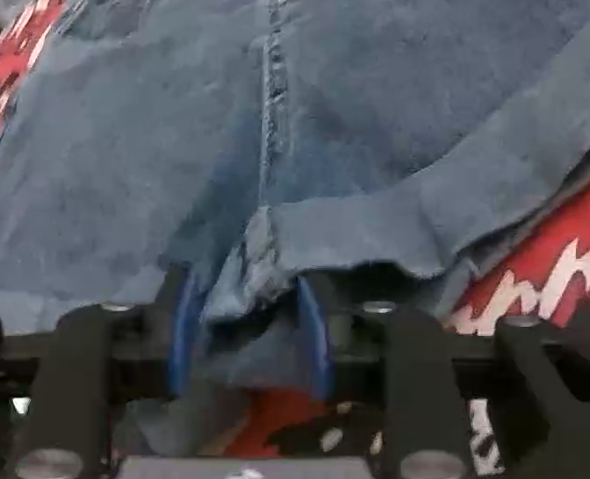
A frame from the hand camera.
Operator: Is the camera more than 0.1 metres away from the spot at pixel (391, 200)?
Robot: Yep
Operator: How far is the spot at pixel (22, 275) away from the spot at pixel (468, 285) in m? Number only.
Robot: 0.242
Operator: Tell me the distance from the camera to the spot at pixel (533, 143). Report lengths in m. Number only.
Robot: 0.171
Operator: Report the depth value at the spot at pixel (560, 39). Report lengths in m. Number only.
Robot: 0.180
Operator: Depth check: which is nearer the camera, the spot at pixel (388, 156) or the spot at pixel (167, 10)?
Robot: spot at pixel (388, 156)
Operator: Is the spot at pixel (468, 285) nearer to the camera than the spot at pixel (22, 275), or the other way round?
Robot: spot at pixel (468, 285)
